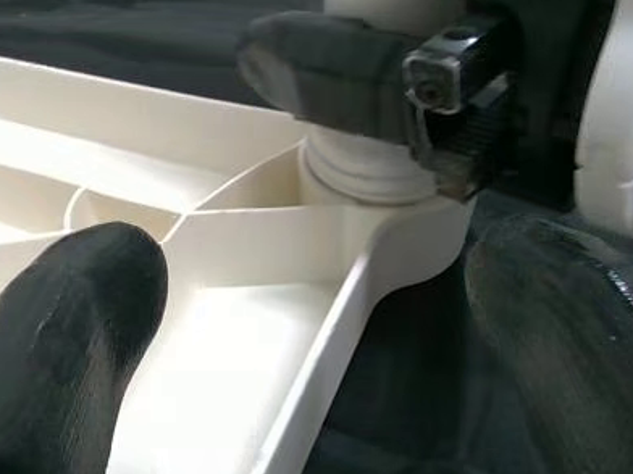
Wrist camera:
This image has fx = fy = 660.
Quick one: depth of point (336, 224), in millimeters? 168 millimeters.
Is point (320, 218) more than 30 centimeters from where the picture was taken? No.
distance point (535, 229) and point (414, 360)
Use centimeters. 8.7 centimeters.
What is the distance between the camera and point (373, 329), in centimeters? 17.8 centimeters.
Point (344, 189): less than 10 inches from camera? Yes.
